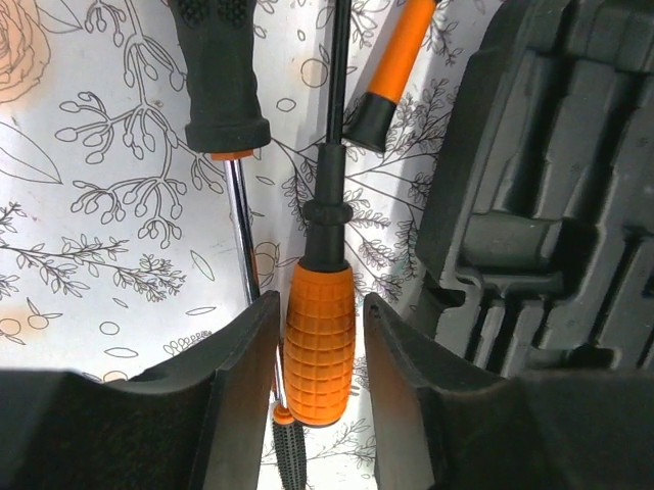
Where along the depth axis is the surface at (x=450, y=143), counting from the camera? (Unit: millimeters)
133 mm

How far away does the surface at (x=126, y=39) sit from the point where this was shot? (Unit: millimeters)
115 mm

the depth at the surface at (x=567, y=210)? (Unit: millimeters)
146 mm

Which is further into the scene, the surface at (x=362, y=249) or the surface at (x=457, y=469)?
the surface at (x=362, y=249)

Find the depth of the surface at (x=179, y=378). (Unit: millimeters)
71 mm

Camera-to-surface at (x=408, y=377) range? (Unit: millimeters)
73 mm

